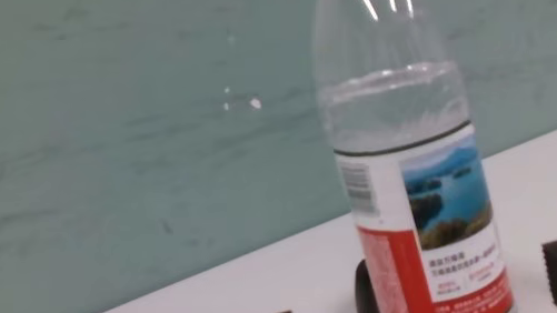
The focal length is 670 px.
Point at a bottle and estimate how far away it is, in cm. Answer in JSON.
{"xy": [391, 100], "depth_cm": 27.3}
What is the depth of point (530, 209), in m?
0.515
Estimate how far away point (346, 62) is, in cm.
28.2
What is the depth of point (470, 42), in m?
0.648
